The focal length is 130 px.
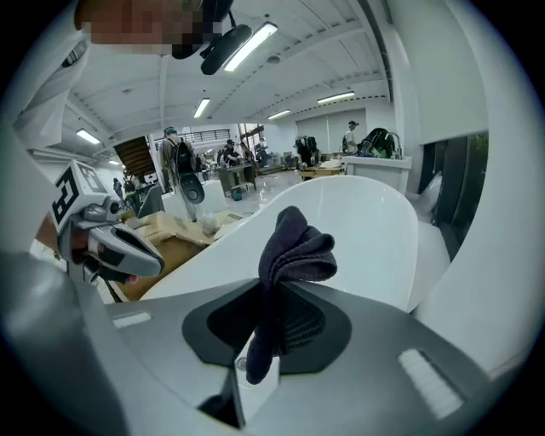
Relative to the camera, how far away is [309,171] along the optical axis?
3.05 m

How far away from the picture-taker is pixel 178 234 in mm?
429

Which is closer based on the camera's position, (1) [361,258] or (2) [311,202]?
(1) [361,258]

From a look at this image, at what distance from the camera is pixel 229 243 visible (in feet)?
1.78

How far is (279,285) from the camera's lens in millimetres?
94

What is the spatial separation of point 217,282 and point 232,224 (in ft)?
1.15

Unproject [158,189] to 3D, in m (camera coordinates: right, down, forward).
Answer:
(-0.986, -0.225, 0.895)

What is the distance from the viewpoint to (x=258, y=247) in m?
0.65

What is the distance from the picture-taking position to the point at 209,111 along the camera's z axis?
3.33 metres

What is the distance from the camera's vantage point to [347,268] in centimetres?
64.4

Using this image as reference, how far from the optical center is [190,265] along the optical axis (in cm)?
42.7

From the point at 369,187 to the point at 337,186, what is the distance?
195 millimetres

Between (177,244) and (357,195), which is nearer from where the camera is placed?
(177,244)

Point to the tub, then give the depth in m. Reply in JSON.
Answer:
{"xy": [374, 229], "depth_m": 0.553}

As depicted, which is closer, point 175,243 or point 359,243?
point 175,243

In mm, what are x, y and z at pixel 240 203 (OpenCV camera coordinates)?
(-684, -265, 2728)

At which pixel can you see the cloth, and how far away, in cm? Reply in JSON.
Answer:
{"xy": [294, 247], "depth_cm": 10.3}

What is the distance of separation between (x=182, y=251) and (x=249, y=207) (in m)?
2.00

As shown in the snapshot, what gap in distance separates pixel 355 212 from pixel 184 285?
920mm
